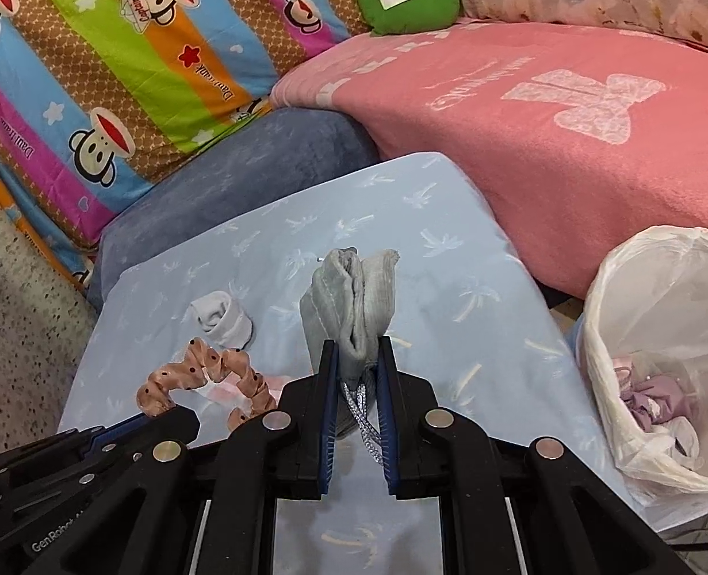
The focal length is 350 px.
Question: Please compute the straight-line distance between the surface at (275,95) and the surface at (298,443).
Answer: Somewhere around 114.2 cm.

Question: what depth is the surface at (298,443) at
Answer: The camera is 7.6 cm from the surface at (298,443).

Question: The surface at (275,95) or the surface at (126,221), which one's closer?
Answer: The surface at (126,221) is nearer the lens.

